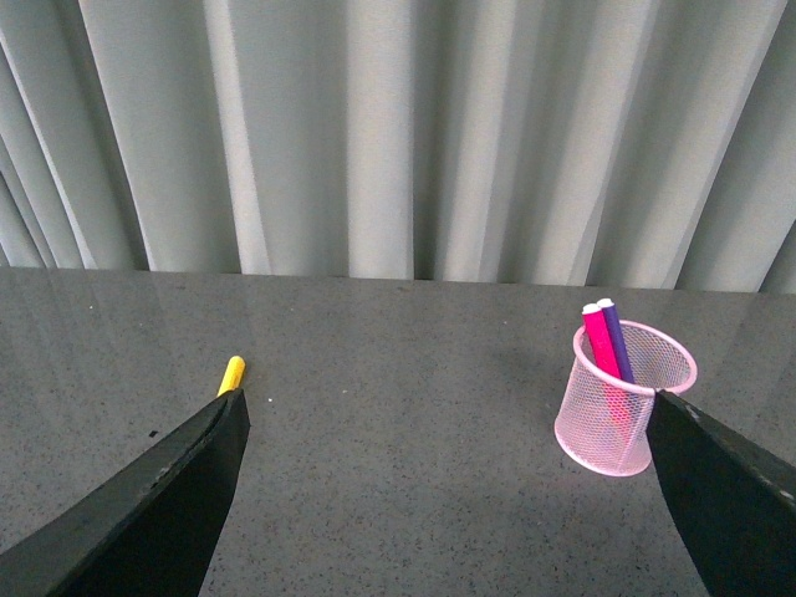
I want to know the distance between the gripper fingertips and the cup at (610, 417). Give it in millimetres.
Around 316 millimetres.

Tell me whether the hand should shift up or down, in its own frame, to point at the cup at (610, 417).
Down.

